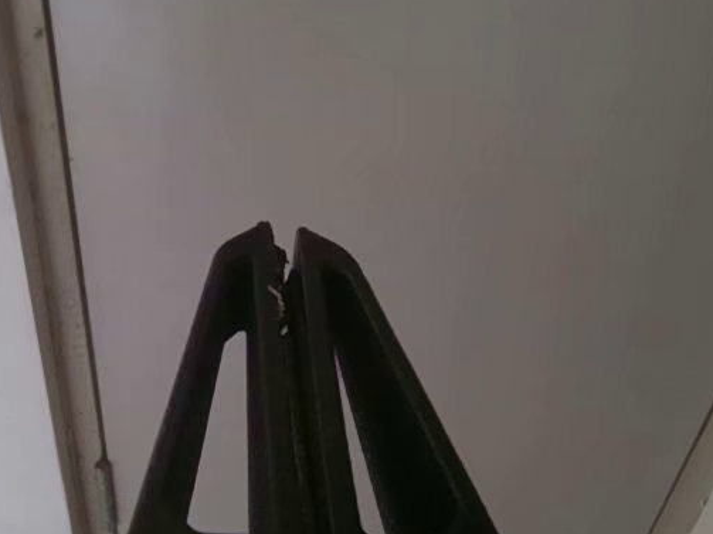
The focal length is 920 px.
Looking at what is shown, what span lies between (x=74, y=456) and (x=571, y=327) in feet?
1.476

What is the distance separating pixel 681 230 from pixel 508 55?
183 mm

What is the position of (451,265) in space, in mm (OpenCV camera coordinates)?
(67, -1, 695)

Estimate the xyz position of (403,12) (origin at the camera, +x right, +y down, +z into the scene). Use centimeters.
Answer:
(2.6, -15.5, 57.8)

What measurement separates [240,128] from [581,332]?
0.304m

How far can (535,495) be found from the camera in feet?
2.792

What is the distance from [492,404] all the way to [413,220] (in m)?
0.197

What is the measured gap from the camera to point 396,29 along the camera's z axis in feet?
1.916

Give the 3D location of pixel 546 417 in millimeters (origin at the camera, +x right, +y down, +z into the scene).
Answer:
(153, 124, 790)

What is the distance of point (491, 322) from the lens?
0.729 meters

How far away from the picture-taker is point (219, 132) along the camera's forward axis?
24.76 inches

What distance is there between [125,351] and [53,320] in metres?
0.067

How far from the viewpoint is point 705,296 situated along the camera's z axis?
2.330 feet

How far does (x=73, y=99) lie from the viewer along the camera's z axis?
613 millimetres

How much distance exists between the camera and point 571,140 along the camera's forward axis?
632 mm

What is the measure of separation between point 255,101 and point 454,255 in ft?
0.610

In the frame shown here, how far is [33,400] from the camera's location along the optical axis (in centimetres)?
74.8

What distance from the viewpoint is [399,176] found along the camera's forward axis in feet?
2.129
